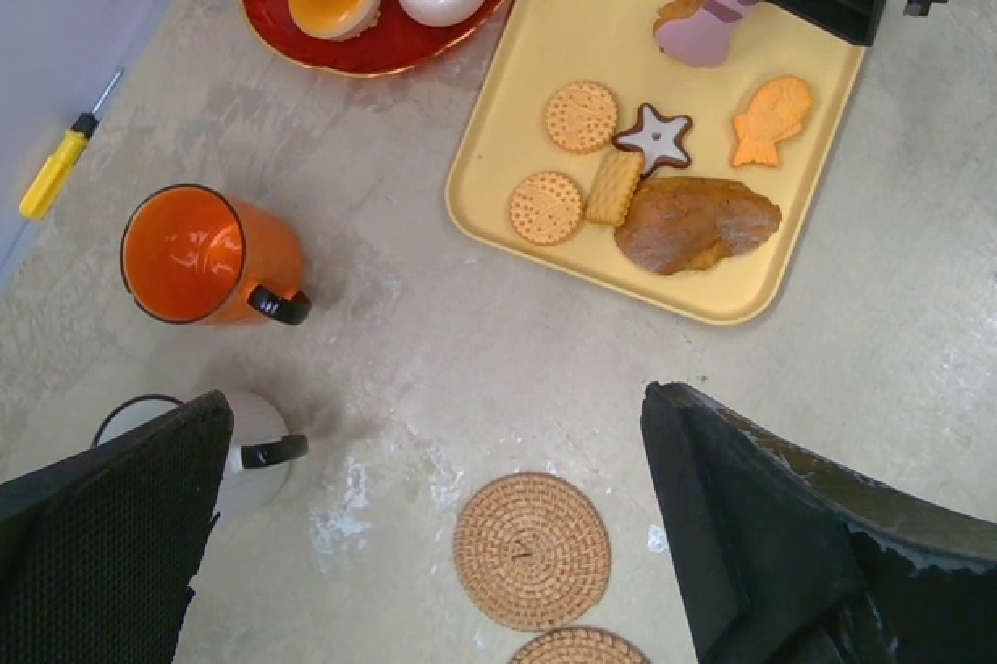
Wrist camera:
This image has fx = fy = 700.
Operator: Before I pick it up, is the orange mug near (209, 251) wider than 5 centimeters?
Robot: Yes
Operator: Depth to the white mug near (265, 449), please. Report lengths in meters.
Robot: 0.401 meters
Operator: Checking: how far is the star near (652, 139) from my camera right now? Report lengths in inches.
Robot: 17.5 inches
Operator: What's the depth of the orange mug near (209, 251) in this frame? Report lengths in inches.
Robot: 18.9 inches
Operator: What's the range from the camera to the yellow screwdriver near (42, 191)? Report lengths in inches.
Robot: 21.8 inches
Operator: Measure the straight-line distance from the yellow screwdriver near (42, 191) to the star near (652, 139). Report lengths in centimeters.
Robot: 47.6 centimeters
